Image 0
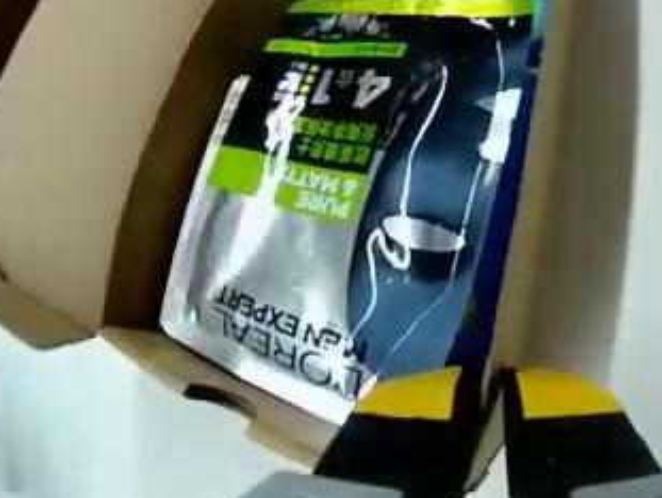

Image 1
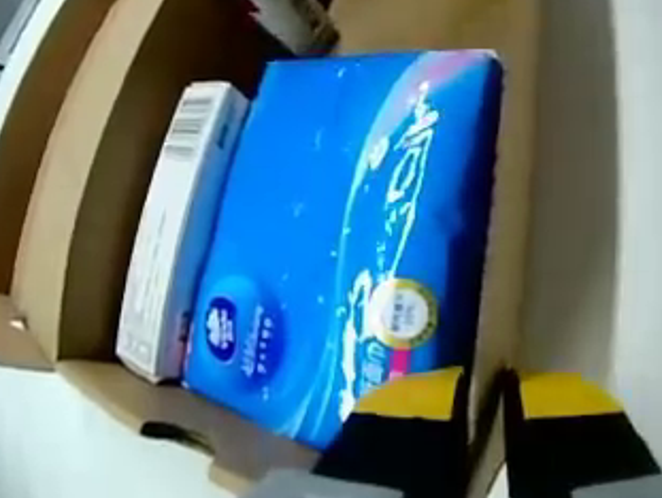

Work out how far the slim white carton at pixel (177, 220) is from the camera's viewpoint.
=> 6.5 inches, roughly.
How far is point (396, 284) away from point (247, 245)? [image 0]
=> It comes to 2.4 inches.
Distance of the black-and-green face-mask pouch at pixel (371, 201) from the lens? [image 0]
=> Its depth is about 5.8 inches.
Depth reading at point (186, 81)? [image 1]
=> Roughly 7.5 inches.
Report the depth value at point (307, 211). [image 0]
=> 6.2 inches from the camera.
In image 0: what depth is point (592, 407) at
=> That's 3.2 inches.
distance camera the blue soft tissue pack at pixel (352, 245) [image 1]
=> It's roughly 5.2 inches from the lens.
